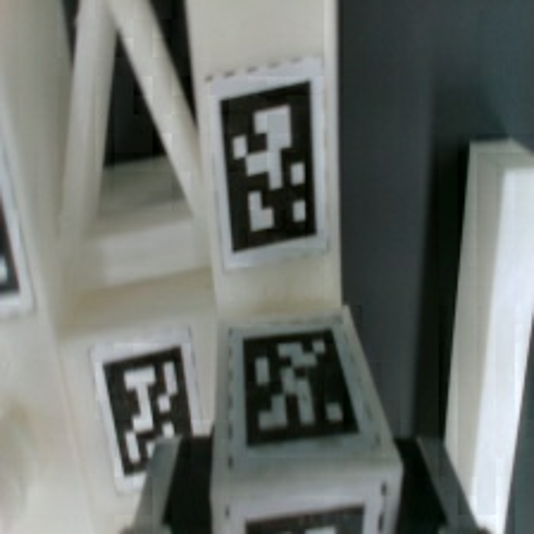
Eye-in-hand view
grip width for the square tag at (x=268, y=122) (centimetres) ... 3
